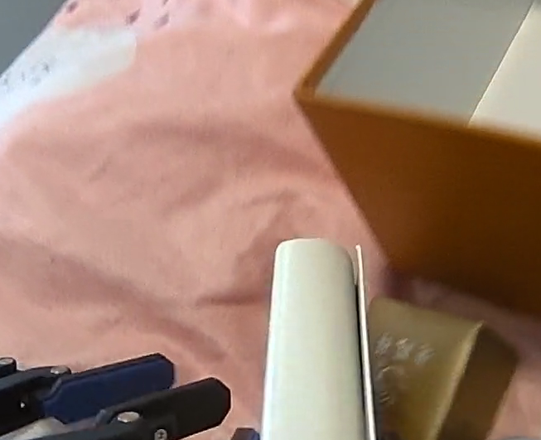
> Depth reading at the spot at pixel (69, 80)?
37.6 cm
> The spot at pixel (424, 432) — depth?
20.9 cm
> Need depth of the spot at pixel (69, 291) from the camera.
27.6 cm
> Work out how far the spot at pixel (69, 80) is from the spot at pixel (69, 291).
16.1 cm
